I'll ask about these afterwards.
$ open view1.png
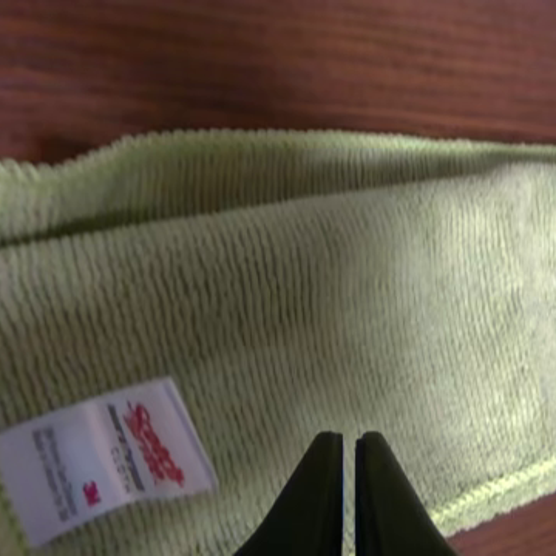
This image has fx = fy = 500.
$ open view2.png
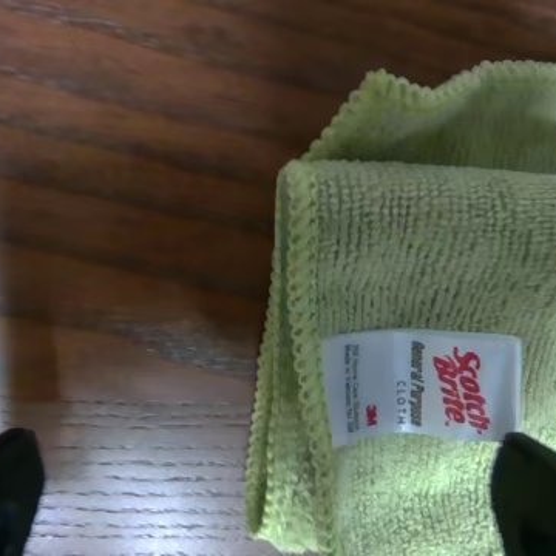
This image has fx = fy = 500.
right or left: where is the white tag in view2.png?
right

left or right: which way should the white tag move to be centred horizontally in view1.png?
right

